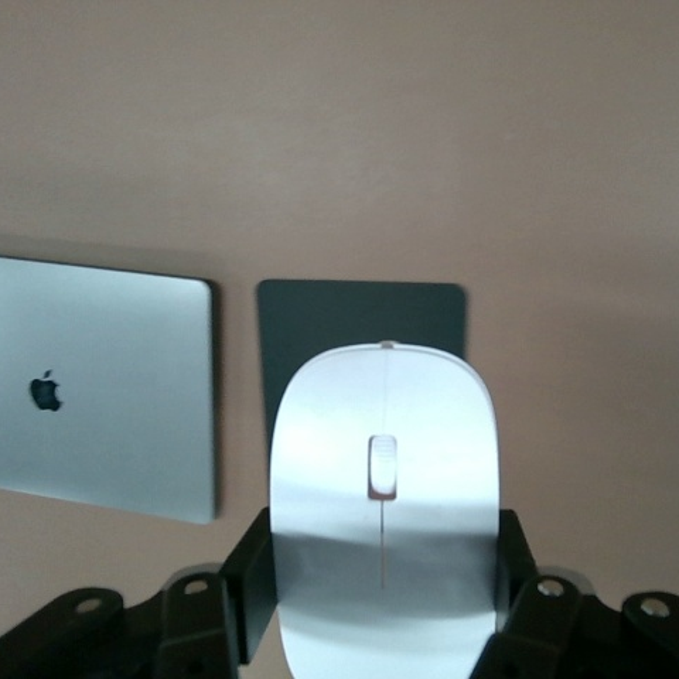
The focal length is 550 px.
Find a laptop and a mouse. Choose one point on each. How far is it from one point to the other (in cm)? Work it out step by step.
Laptop: at (88, 361), depth ≈ 44.7 cm
Mouse: at (384, 451), depth ≈ 12.8 cm
Gap in the image plane ≈ 26.5 cm
Depth gap = 44.7 − 12.8 = 31.9 cm
Distance = √(gap in the image plane² + depth gap²) = √(26.5² + 31.9²) = 41.5 cm
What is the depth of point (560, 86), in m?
0.358
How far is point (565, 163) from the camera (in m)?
0.369
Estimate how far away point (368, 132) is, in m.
0.382
